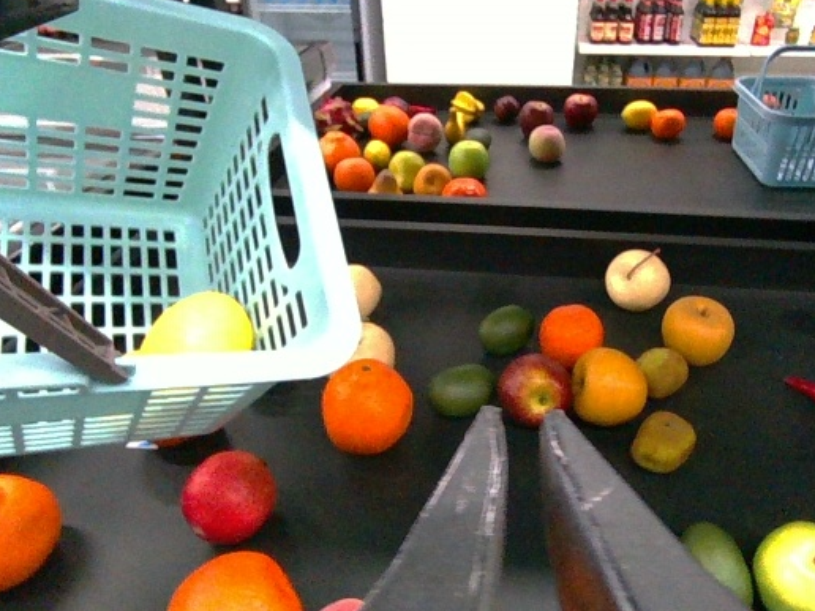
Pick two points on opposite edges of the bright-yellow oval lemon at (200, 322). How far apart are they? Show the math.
Real span ≈ 6.5 cm
Opposite edges: (152, 325), (250, 319)
Span in the image = √((250 - 152)² + (325 - 319)²) = 98 px
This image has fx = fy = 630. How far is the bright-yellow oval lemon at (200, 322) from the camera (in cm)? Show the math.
Distance from the camera = focal length × real span / span in the image = 630 × 6.5 / 98 = 41.8 cm
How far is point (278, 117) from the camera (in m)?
0.432
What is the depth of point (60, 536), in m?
0.587
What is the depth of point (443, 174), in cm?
125.2
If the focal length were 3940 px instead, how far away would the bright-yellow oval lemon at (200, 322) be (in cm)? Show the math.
Distance from the camera = focal length × real span / span in the image = 3940 × 6.5 / 98 = 261.3 cm
